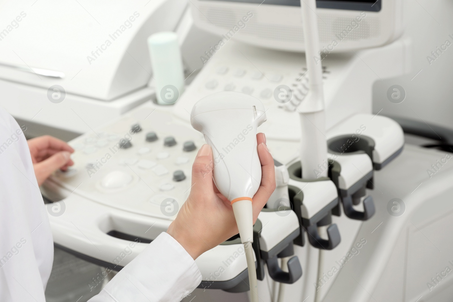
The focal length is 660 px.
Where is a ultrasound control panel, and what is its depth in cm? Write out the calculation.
Pixel: (132, 163)
Endpoints: (44, 185), (203, 143)
Size in pixels = √((203 − 44)² + (185 − 143)²) = 164 px
Actual size ≈ 23.8 cm
Depth = focal length × actual size / size in pixels = 660 × 23.8 / 164 = 95.8 cm
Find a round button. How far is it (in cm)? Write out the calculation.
Pixel: (116, 179)
Endpoints: (100, 183), (132, 177)
Size in pixels = √((132 − 100)² + (183 − 177)²) = 33 px
Actual size ≈ 4.4 cm
Depth = focal length × actual size / size in pixels = 660 × 4.4 / 33 = 88.0 cm
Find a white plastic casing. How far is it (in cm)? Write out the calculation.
Pixel: (234, 148)
Endpoints: (223, 91), (249, 241)
Size in pixels = √((249 − 223)² + (241 − 91)²) = 152 px
Actual size ≈ 15.9 cm
Depth = focal length × actual size / size in pixels = 660 × 15.9 / 152 = 69.0 cm
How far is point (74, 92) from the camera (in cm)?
117.1
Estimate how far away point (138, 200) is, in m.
0.868
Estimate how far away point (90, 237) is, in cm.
81.3
